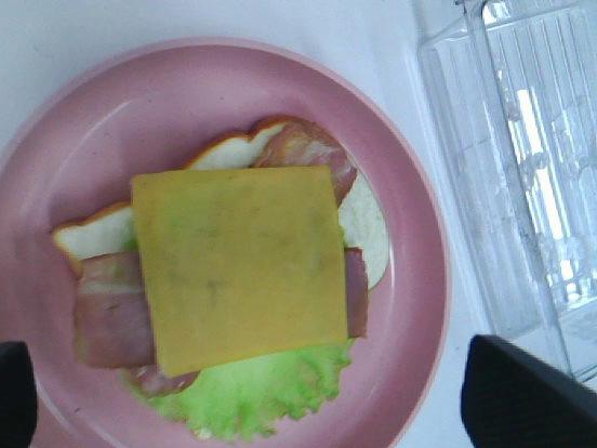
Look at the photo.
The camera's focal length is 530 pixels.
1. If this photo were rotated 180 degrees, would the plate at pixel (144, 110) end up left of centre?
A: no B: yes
A: no
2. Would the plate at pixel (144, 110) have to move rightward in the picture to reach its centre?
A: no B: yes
B: yes
